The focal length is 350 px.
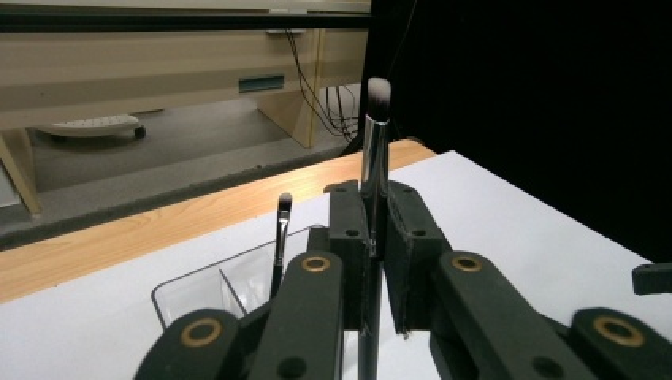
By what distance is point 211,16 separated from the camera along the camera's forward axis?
36.42 inches

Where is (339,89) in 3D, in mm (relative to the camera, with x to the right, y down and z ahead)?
(18, -561, 1922)

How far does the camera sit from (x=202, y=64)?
130.8 cm

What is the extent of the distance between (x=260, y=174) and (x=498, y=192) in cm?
123.1

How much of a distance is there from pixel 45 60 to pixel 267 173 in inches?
34.16

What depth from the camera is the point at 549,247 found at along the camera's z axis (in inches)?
17.44

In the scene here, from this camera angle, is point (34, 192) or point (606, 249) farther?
point (34, 192)

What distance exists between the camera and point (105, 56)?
1.11 m

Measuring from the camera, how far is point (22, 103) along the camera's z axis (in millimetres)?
1050

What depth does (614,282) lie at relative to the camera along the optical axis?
1.324 feet

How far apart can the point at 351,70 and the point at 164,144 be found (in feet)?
3.35

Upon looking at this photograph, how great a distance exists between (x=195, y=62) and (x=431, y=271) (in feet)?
4.67

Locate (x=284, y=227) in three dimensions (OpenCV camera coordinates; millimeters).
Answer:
(-38, 27, 249)

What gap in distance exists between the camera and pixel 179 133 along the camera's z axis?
1.82 m

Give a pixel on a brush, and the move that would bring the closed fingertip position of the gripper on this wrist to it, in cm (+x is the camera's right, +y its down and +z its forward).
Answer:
(374, 173), offset (0.1, -1.2, -1.8)

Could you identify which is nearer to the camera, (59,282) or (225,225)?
(59,282)

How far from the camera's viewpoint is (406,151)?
0.67 meters

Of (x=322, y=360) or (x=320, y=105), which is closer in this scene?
(x=322, y=360)
